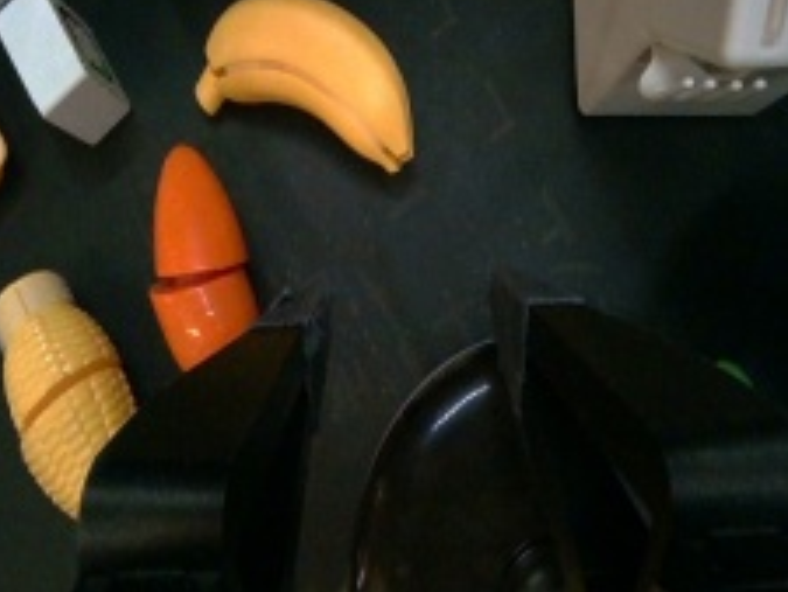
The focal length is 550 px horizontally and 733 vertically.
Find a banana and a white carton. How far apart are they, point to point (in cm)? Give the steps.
Banana: at (306, 50), depth ≈ 20.8 cm
White carton: at (54, 50), depth ≈ 20.3 cm
Difference across the image ≈ 9.3 cm
Depth difference = 20.8 - 20.3 = 0.5 cm
Straight-line distance = sqrt(difference across the image^2 + depth difference^2) = sqrt(9.3^2 + 0.5^2) = 9.3 cm
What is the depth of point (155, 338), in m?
0.227
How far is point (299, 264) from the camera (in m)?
0.227
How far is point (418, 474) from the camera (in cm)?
15.5
